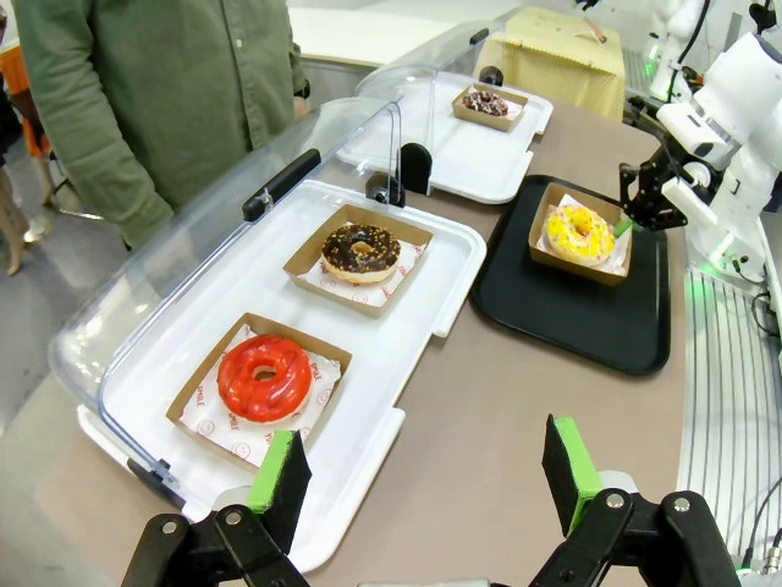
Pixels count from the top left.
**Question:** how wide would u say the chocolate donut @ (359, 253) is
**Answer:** 9.3 cm

